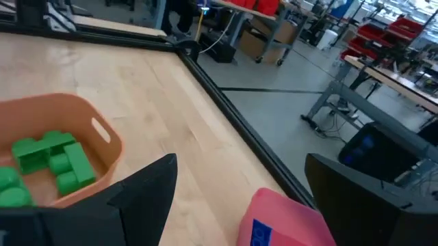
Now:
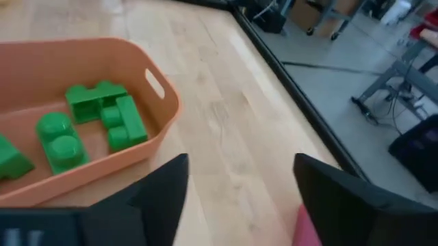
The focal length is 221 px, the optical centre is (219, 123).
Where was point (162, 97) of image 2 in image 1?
[108, 141]
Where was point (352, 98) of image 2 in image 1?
[302, 116]
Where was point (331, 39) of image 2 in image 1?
[277, 65]
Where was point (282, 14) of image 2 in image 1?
[232, 45]
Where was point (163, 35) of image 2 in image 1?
[111, 81]
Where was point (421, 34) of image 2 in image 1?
[345, 58]
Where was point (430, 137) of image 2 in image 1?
[367, 144]
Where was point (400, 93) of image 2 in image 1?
[339, 108]
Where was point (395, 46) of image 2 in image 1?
[331, 68]
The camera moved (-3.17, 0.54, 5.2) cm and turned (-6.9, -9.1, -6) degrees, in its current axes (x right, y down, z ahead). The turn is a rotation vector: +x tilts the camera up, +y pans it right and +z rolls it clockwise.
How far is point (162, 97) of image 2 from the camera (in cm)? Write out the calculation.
In image 1: (108, 141)
Lens distortion: small
With the camera's turn undone = (108, 141) rotated by (6.9, 9.1, 6) degrees = (149, 105)
Parallax in x = 149 − 162 = -13 px
Pixels from centre = 149 − 219 = -70 px
Depth = (focal length × move right − pixels from centre × move ahead) / parallax = (221 × (-3.17) − (-70) × 5.2) / (-13) = (-700.57 − (-364)) / (-13) = -336.57 / (-13) = 25.9 cm
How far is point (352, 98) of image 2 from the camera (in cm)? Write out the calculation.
In image 1: (302, 116)
Lens distortion: small
With the camera's turn undone = (302, 116) rotated by (6.9, 9.1, 6) degrees = (348, 99)
Parallax in x = 348 − 352 = -4 px, too small to triangulate
Estimated depth ≈ 241.5 cm
